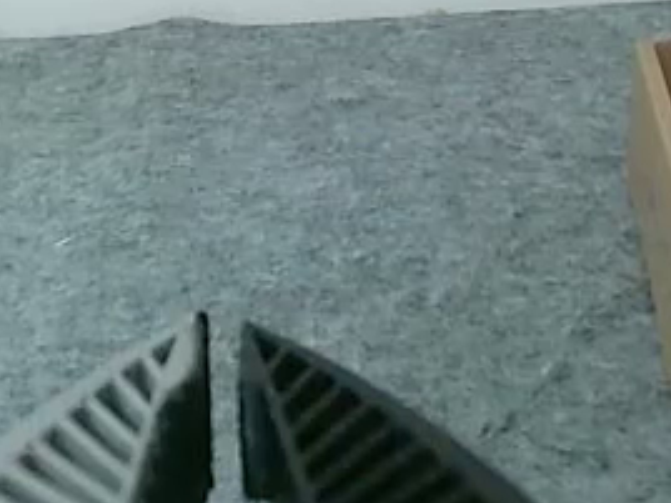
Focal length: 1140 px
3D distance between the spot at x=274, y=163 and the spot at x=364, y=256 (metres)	0.07
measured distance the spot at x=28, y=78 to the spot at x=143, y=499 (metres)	0.48
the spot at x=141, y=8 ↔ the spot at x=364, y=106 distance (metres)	0.16
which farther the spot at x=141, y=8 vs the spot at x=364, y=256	spot at x=141, y=8
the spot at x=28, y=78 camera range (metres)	0.54
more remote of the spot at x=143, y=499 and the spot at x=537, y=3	spot at x=537, y=3
